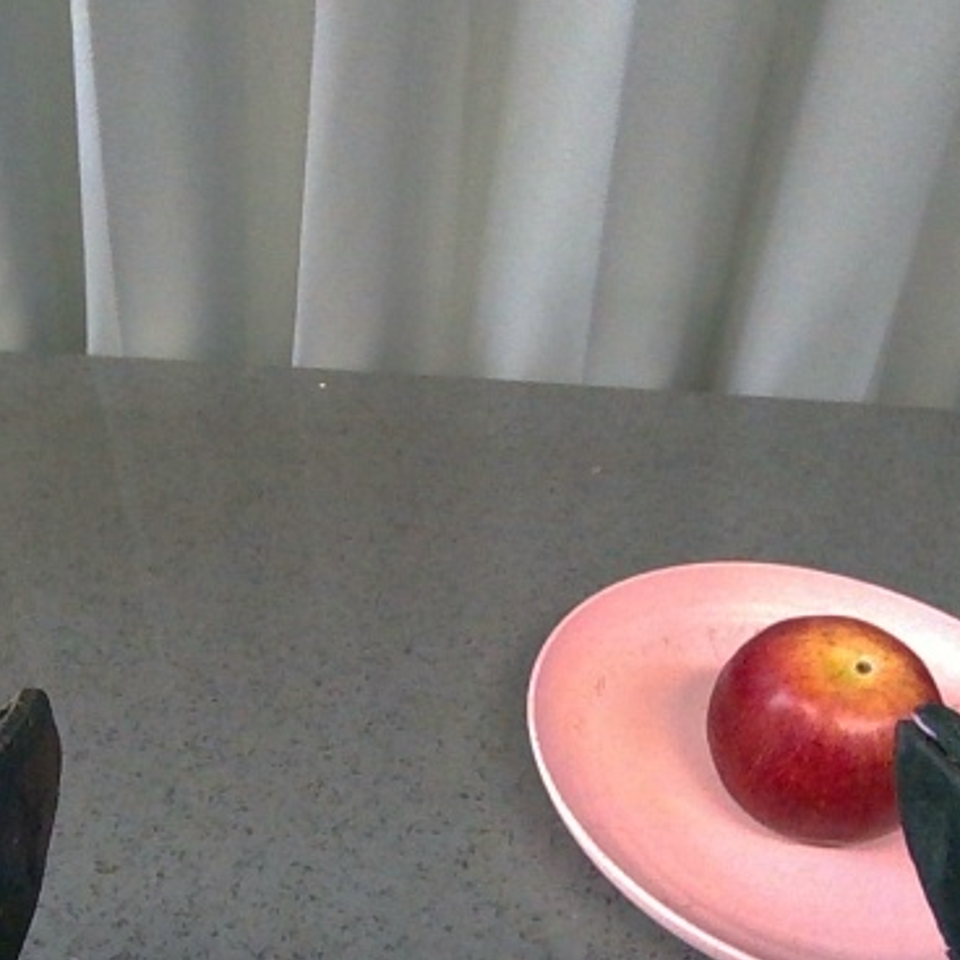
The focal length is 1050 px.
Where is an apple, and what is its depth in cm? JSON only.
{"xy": [817, 690], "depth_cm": 35.3}
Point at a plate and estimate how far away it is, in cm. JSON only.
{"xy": [718, 903], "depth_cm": 36.0}
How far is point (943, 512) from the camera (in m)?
0.594
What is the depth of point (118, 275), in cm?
71.4
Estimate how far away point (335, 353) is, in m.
0.745
